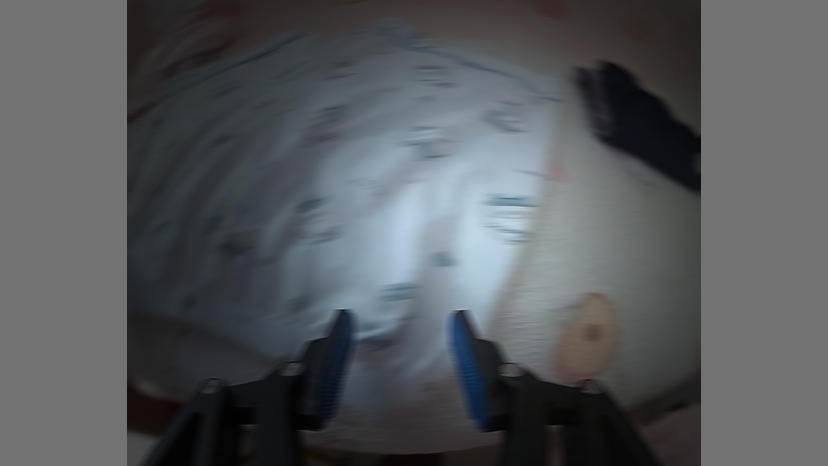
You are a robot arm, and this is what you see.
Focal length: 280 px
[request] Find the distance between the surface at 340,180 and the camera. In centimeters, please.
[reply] Approx. 17.4 cm
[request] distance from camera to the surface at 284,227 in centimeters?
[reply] Approx. 15.9 cm
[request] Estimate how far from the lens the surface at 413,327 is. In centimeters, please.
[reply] Approx. 14.0 cm
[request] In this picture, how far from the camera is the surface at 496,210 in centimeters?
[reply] Approx. 17.6 cm
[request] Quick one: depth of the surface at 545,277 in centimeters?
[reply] Approx. 16.2 cm
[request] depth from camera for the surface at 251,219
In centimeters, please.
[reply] Approx. 15.9 cm
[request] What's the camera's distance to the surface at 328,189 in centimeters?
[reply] Approx. 17.1 cm
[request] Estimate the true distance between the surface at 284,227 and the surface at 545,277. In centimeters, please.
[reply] Approx. 16.8 cm
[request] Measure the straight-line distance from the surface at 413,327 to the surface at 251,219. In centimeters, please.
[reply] Approx. 12.2 cm
